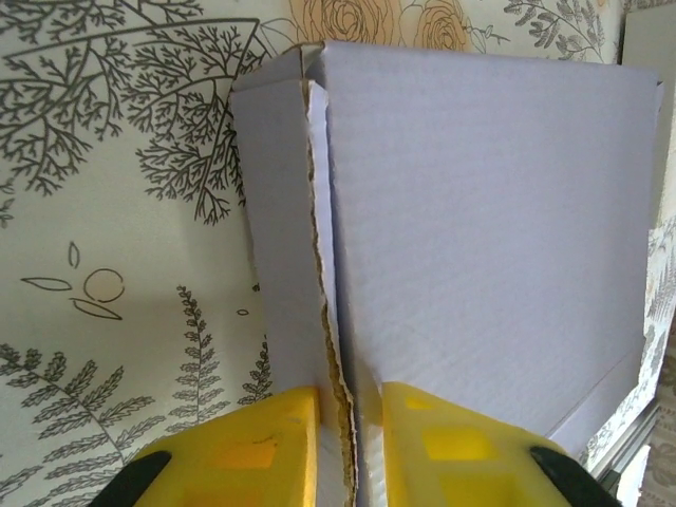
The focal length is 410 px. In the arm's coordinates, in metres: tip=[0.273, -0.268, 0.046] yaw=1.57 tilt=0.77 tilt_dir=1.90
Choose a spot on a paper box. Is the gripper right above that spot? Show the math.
Paper box: at (449, 203)
Going straight down, the gripper lands at: (349, 404)
Offset right in the image ~ 0.031 m
Offset up in the image ~ 0.044 m
Image right, in the arm's axes = (cos(yaw), sin(yaw)) = (cos(1.57), sin(1.57)) = (0.001, 1.000)
Image up, in the arm's axes = (-sin(yaw), cos(yaw)) = (-1.000, 0.001)
Move = offset right * image right + offset up * image up = 0.031 * (0.001, 1.000) + 0.044 * (-1.000, 0.001) = (-0.044, 0.031) m
New position = tip + move = (0.273, -0.268) + (-0.044, 0.031) = (0.229, -0.237) m
Length of the move = sqrt((-0.044)**2 + 0.031**2) = 0.054 m
Lined up (within 0.02 m)? 0.054 >= 0.02, so no
